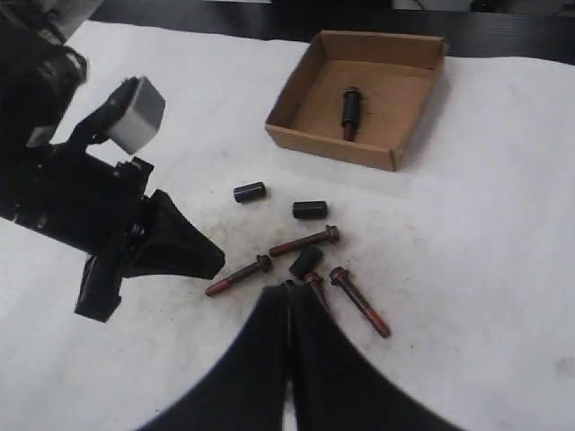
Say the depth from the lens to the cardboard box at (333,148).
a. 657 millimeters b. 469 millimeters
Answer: b
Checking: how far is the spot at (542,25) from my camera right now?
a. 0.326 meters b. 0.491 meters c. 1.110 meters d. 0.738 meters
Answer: b
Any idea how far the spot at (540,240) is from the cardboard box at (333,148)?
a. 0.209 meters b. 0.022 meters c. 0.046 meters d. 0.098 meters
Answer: a
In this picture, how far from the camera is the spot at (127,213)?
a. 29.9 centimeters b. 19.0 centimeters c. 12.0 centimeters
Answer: a
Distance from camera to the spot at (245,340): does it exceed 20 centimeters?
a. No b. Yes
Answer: a
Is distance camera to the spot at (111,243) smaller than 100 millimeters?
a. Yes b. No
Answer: b
